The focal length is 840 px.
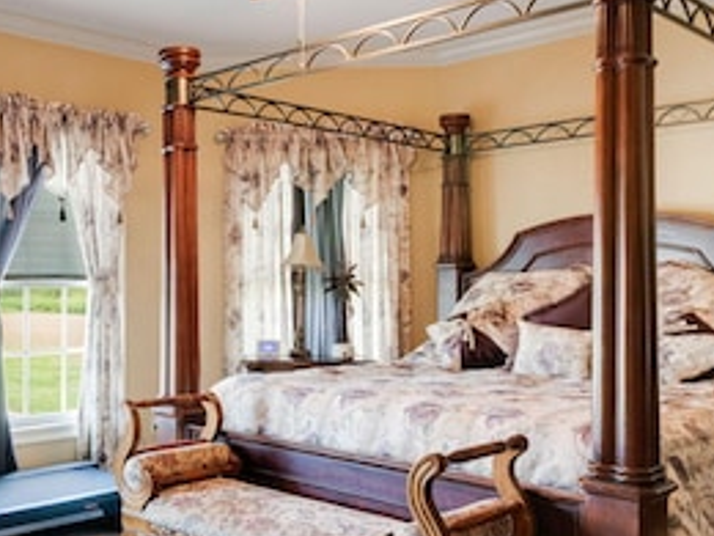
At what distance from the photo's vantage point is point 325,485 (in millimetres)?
3163

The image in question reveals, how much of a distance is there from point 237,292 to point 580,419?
2881mm

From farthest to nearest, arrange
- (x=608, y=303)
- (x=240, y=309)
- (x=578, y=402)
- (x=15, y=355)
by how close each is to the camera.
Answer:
(x=240, y=309) → (x=15, y=355) → (x=578, y=402) → (x=608, y=303)

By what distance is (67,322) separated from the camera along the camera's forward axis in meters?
4.68

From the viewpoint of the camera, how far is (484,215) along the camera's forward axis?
561cm

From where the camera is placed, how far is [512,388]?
11.9 ft

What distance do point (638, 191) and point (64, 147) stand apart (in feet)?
10.3

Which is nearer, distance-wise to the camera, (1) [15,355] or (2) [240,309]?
(1) [15,355]

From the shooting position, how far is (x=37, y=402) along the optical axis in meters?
4.55

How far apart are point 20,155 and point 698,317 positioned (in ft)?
11.1

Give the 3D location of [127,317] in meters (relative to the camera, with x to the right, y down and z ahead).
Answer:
(-1.38, 0.29, 4.86)

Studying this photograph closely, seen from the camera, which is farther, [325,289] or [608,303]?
[325,289]

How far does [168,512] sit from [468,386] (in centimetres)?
139

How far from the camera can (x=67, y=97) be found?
4.66 meters

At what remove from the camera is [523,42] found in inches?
215

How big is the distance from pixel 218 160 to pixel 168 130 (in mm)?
1647

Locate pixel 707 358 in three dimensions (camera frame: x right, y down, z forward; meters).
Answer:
(1.39, 0.38, 3.83)

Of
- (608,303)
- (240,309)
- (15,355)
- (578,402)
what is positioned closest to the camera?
(608,303)

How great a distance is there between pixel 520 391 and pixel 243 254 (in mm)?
2327

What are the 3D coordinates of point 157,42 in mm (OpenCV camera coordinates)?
(-1239, -1388, 5085)

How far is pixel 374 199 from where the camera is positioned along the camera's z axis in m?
5.63

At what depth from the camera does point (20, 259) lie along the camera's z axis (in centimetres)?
445

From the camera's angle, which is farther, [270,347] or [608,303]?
[270,347]
